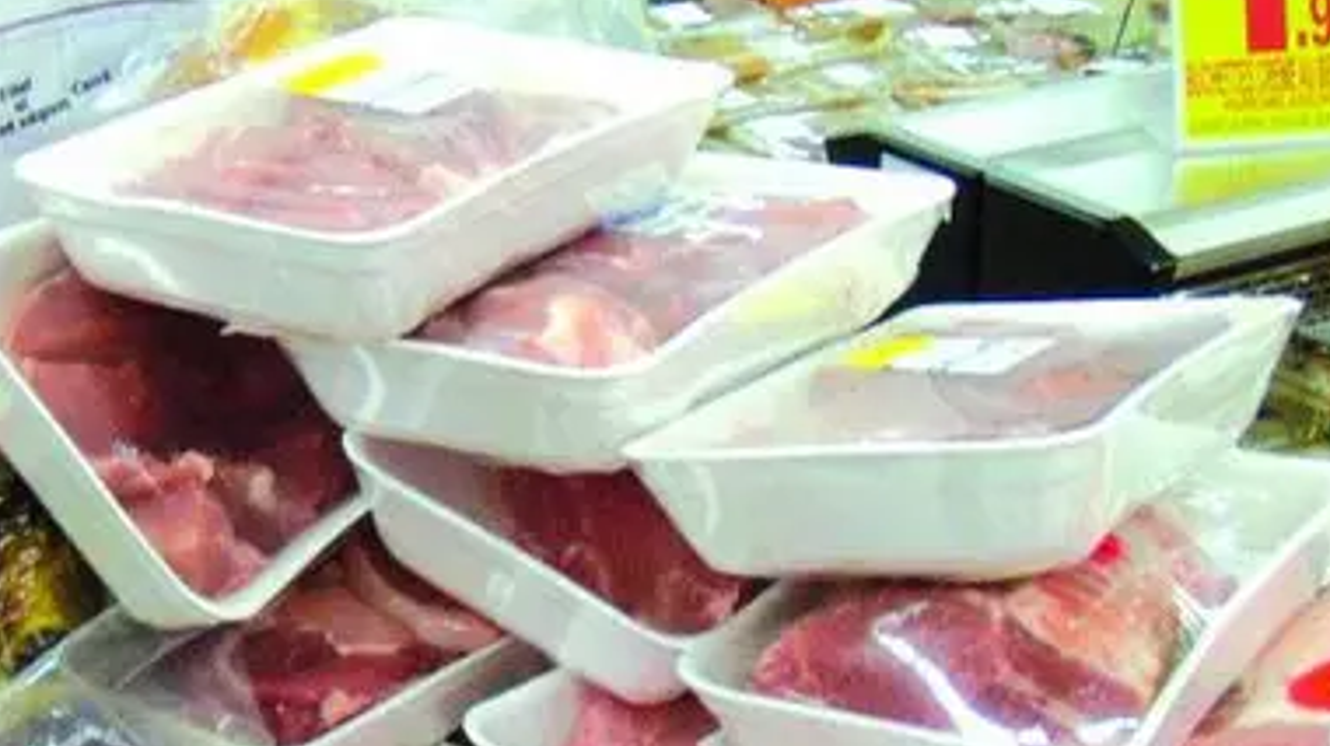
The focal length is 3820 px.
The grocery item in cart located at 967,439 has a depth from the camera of 1.38 metres.
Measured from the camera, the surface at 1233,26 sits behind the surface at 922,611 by 0.65 metres.
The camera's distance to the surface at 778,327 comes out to 1.50 metres.
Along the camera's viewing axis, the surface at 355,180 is 1.52 metres out.
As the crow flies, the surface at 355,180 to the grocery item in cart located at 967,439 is 0.28 metres.
